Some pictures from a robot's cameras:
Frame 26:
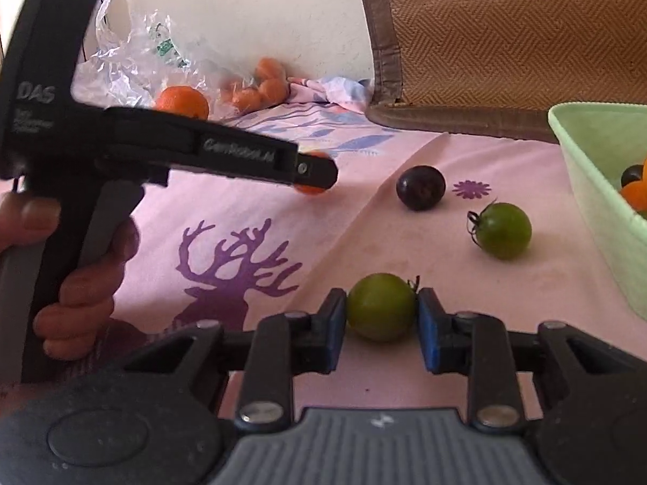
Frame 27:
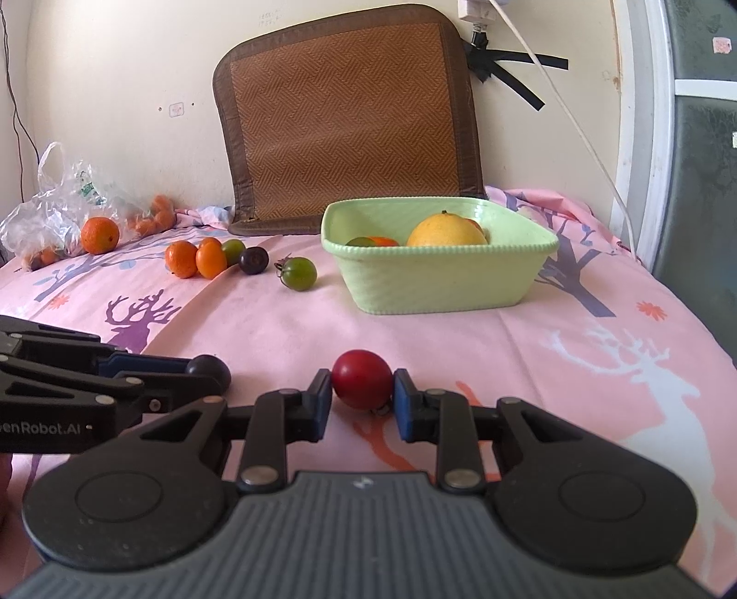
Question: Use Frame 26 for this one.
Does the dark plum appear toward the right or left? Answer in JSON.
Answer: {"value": "right"}

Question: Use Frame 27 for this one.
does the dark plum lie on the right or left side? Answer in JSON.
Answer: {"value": "left"}

